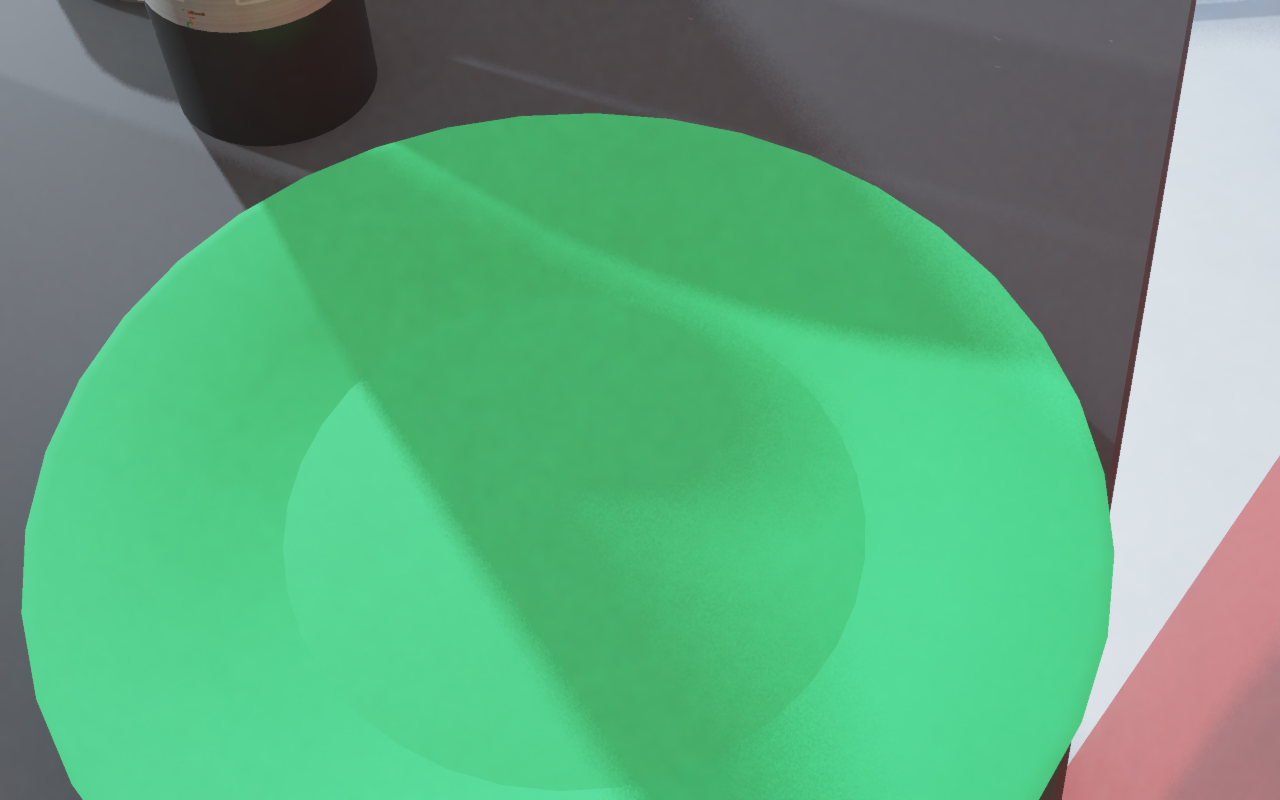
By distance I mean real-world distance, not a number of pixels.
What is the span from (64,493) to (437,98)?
0.560ft

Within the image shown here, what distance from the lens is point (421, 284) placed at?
33.8 cm

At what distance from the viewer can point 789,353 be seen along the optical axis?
1.078 ft

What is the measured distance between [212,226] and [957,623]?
0.23 m

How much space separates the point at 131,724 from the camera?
0.831ft

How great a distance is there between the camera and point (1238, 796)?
522mm

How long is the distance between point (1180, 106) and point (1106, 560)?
118.7 cm

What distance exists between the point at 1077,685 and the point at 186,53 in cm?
27.9

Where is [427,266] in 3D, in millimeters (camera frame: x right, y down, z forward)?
(-55, -35, 340)

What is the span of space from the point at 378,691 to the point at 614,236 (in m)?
0.14

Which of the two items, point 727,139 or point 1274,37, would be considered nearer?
point 727,139

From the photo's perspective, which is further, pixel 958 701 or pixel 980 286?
pixel 980 286

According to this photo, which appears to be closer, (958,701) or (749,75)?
(958,701)

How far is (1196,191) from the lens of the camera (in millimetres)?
1245

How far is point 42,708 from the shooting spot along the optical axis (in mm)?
251

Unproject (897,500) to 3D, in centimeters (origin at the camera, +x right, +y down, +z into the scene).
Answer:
(5.9, 2.3, 30.0)

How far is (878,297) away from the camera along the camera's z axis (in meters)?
0.33

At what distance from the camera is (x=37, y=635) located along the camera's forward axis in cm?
26.0

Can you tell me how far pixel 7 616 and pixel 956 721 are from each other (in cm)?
20.4

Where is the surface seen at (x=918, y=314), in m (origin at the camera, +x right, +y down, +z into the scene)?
(0.069, -0.021, 0.322)

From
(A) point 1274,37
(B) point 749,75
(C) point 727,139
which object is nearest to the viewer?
(C) point 727,139

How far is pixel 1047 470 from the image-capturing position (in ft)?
0.95

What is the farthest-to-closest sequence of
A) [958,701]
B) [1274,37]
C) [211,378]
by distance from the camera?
[1274,37] → [211,378] → [958,701]
